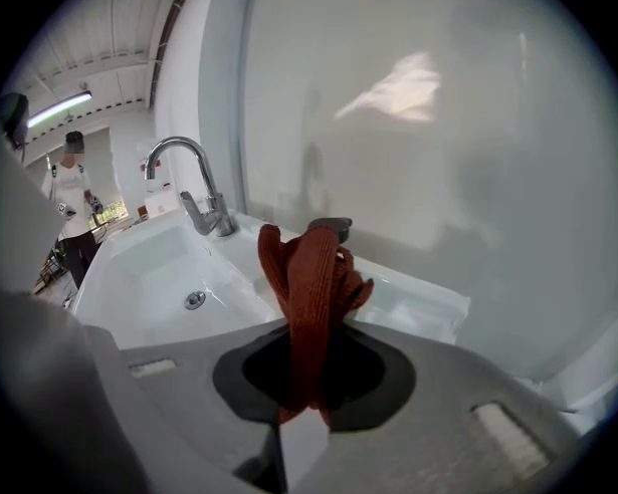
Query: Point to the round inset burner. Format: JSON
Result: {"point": null}
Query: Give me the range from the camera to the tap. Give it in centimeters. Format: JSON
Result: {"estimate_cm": 36.0}
